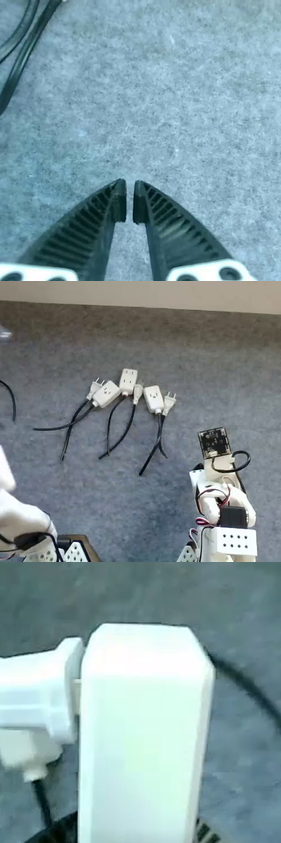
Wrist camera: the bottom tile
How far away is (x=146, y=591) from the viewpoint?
232 millimetres

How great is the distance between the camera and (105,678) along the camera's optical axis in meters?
0.093

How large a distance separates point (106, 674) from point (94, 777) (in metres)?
0.020

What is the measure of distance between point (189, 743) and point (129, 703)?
14 mm

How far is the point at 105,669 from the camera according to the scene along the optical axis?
0.307 ft

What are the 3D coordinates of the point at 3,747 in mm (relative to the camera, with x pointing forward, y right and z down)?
(233, -62, 20)

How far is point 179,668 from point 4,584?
0.637ft

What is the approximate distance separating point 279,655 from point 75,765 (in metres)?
0.106

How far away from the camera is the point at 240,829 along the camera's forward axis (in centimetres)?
20.8

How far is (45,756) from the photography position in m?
0.237

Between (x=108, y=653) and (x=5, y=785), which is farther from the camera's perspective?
(x=5, y=785)

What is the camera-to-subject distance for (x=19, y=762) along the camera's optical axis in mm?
232

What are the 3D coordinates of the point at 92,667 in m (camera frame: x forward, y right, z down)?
(0.094, -0.009, -0.006)

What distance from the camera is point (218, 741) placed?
0.703ft

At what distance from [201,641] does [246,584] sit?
28 millimetres

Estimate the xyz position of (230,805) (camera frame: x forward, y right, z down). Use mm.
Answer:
(211, 37, 42)

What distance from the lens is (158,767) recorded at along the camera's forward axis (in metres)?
0.098

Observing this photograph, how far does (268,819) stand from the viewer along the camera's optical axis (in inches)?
8.03

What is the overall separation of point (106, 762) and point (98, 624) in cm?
15.1
